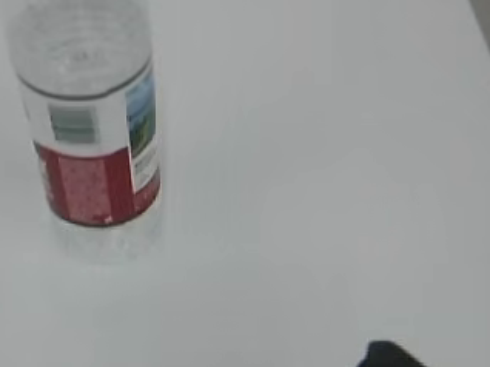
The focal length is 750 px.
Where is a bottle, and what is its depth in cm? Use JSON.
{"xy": [76, 22], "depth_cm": 30.6}
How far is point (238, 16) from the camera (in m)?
0.551
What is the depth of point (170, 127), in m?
0.484
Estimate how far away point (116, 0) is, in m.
0.306
